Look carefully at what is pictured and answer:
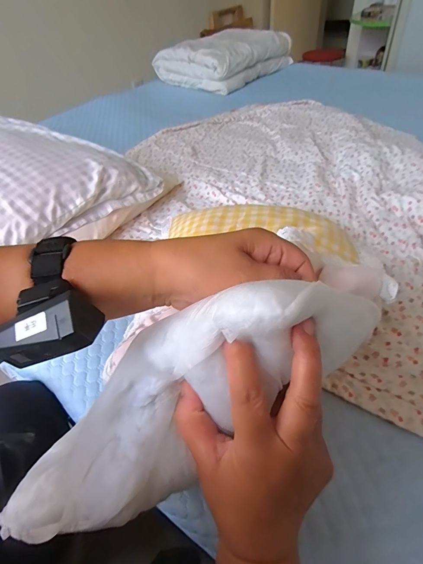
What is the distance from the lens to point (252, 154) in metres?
0.930

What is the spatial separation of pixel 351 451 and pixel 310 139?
86.7 centimetres

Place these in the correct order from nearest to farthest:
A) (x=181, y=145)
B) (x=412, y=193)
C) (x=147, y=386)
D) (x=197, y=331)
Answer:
(x=197, y=331) → (x=147, y=386) → (x=412, y=193) → (x=181, y=145)

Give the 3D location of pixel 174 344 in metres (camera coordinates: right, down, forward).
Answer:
(-0.024, 0.041, 0.220)

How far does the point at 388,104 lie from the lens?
4.644 feet

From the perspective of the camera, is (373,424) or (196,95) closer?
(373,424)

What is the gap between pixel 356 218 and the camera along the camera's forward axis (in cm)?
67.7

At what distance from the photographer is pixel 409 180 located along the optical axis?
71.2cm

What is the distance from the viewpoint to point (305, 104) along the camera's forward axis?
46.13 inches

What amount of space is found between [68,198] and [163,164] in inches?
15.39

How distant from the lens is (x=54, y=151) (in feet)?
2.152

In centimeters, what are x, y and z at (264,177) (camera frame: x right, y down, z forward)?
(13.2, -26.0, 82.0)

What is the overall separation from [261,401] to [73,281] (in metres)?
0.149

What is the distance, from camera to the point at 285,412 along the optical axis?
0.203m

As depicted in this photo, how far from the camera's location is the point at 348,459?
356 millimetres

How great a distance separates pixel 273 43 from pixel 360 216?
1333mm

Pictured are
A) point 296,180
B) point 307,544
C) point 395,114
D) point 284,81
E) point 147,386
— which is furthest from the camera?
point 284,81

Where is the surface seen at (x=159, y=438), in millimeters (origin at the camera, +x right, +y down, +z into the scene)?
(-37, 112, 235)

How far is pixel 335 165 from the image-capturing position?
852 mm

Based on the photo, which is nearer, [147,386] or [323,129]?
[147,386]

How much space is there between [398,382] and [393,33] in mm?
2349

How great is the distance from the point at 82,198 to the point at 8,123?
1.028 feet

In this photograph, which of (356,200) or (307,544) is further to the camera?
(356,200)
